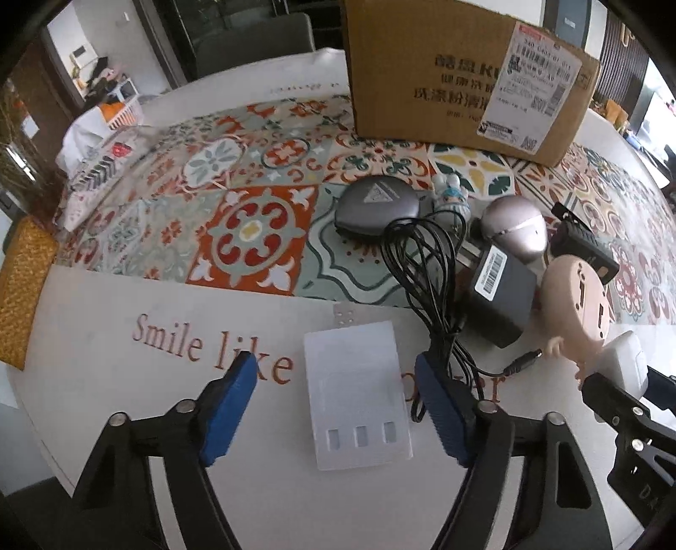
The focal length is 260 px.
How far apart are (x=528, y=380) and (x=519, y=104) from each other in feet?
0.739

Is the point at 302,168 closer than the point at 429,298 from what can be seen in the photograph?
No

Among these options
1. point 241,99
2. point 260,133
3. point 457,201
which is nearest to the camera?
point 457,201

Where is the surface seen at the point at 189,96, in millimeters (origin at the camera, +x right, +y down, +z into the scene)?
(-337, -444, 409)

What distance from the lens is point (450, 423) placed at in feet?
0.223

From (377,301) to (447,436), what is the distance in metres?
0.101

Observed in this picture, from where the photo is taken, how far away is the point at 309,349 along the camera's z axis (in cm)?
13.7

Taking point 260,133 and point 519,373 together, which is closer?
point 519,373

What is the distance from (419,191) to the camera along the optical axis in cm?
19.5

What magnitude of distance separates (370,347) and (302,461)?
80 mm

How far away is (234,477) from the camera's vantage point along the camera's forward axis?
12.3cm

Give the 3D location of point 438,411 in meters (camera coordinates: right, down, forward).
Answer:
(0.036, 0.043, 0.079)

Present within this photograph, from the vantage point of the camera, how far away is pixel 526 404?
120 mm

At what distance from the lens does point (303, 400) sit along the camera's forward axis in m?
0.141

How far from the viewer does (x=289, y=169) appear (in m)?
0.222

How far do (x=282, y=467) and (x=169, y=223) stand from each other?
238 mm

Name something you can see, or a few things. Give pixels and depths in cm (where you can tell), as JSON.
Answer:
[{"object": "folded cloth", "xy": [97, 169]}, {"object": "grey round case", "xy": [376, 203], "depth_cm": 15.8}, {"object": "cardboard box", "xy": [456, 76]}, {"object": "small figurine", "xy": [452, 195], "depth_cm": 15.7}, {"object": "translucent white plastic case", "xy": [357, 398], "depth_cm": 12.3}, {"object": "patterned tile mat", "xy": [254, 229], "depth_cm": 19.6}]

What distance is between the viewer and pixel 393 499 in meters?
0.110
